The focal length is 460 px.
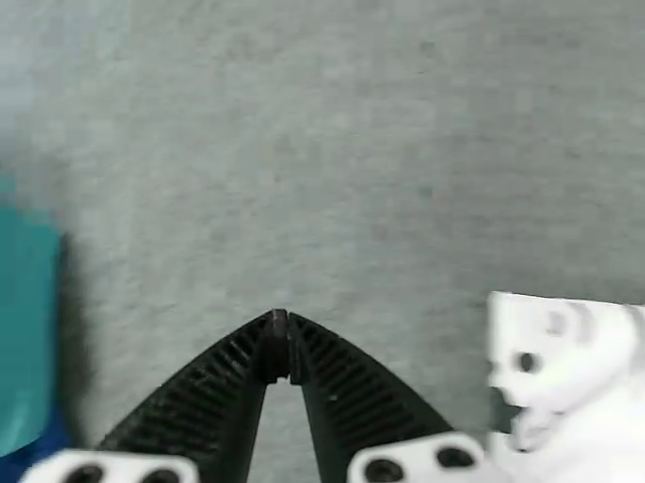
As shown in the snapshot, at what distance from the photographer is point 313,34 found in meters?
0.26

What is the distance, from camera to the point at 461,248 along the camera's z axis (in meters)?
0.24

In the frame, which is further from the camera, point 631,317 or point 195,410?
point 631,317

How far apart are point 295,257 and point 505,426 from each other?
0.451 ft

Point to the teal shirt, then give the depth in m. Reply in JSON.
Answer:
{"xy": [25, 343], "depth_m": 0.202}

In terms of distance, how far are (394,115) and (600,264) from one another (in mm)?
136

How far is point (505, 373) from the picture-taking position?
238mm

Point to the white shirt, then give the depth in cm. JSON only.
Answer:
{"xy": [563, 363], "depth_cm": 23.9}

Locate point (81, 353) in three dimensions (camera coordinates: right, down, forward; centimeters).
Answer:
(-11.7, 5.8, 23.4)

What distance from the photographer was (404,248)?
9.57 inches

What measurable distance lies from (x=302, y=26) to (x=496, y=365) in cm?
21.0

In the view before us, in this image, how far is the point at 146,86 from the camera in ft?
0.82

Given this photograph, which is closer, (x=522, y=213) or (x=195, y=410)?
(x=195, y=410)

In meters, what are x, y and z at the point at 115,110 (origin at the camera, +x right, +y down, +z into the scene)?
(-0.106, -0.070, 0.250)

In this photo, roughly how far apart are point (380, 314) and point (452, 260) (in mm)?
48

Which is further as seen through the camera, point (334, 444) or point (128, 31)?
point (128, 31)

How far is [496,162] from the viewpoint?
0.25 meters

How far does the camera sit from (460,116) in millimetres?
252

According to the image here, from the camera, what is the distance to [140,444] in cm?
8.0
